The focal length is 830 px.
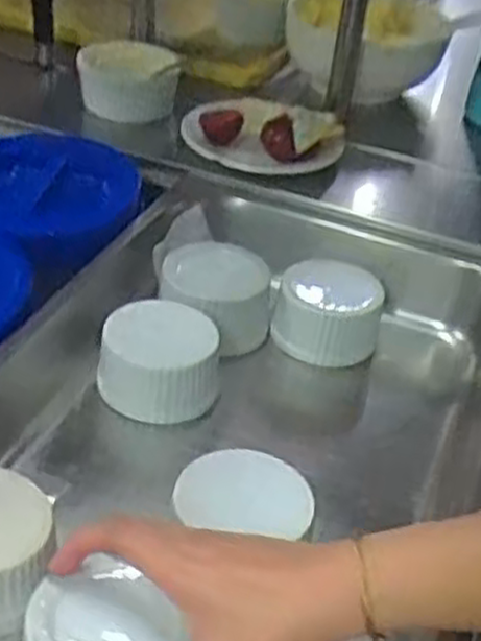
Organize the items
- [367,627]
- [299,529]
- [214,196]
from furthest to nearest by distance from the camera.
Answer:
1. [214,196]
2. [299,529]
3. [367,627]

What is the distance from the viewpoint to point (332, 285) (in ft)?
2.111

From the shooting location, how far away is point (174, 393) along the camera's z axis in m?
0.565

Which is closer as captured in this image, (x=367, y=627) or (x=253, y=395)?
(x=367, y=627)

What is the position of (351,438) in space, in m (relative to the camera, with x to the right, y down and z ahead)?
(0.079, 0.085, 0.597)

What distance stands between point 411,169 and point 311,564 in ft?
1.701

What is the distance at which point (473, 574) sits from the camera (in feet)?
1.150

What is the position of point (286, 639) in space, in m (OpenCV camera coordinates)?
(0.021, 0.142, 0.358)

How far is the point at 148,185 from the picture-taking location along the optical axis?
75.1 cm

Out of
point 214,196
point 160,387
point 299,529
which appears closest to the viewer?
point 299,529

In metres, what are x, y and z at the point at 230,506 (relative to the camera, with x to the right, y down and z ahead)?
(-0.006, 0.105, 0.462)

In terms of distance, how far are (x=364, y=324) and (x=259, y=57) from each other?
42.6 cm

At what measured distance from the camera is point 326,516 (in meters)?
0.534

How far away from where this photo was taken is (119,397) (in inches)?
22.73

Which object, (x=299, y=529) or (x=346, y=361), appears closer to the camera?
(x=299, y=529)

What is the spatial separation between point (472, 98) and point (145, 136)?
1.010ft

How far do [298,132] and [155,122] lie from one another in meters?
0.160

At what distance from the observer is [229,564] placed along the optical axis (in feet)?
1.227

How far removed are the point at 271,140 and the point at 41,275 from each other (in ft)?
0.828

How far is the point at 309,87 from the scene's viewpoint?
92.3cm

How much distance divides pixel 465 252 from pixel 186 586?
1.356 ft

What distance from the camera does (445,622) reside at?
35.6 cm
